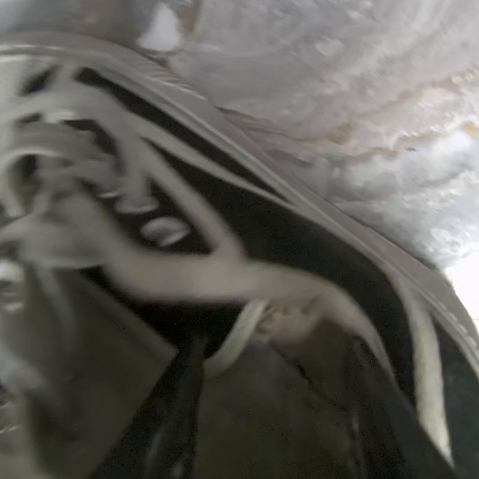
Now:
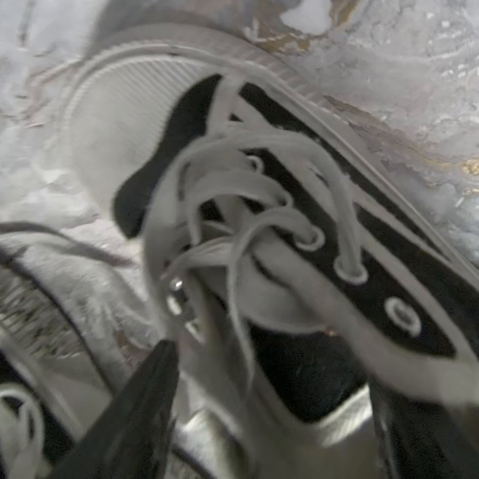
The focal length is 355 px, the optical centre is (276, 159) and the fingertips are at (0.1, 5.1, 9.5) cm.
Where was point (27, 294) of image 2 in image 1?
out of view
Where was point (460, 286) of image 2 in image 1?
[273, 211]
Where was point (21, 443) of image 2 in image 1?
out of view
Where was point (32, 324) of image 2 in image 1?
out of view
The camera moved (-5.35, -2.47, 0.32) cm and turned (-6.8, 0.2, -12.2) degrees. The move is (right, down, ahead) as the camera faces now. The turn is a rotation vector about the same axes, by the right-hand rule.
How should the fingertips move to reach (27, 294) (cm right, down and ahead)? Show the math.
In image 1: out of view, so can't triangulate
Depth ≈ 20.3 cm
Right of the camera ≈ -14.3 cm
Down from the camera ≈ 7.2 cm
Offset = (right, down, depth) - fingertips = (-14.3, 7.2, 20.3) - (0.1, 5.1, 9.5) = (-14.4, 2.1, 10.8) cm
If I closed now, would that point be between the fingertips? no
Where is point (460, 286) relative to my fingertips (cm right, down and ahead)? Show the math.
In image 1: (273, 211)
Lens distortion: small
With the camera's turn undone = (273, 211) rotated by (6.8, -0.2, 12.2) degrees = (265, 167)
Shift in x = 265 - 460 = -195 px
Pixels from centre = 265 - 276 = -11 px
Depth = (focal length · move right - pixels from centre · move ahead) / shift = (355 · (-5.35) - (-11) · 0.32) / (-195) = (-1899.25 - (-3.52)) / (-195) = -1895.73 / (-195) = 9.7 cm
Right of the camera ≈ 5.1 cm
Down from the camera ≈ 3.3 cm
Offset = (right, down, depth) - fingertips = (5.1, 3.3, 9.7) - (0.1, 5.1, 9.5) = (5.0, -1.8, 0.2) cm
If I closed now, would that point be between the fingertips? maybe
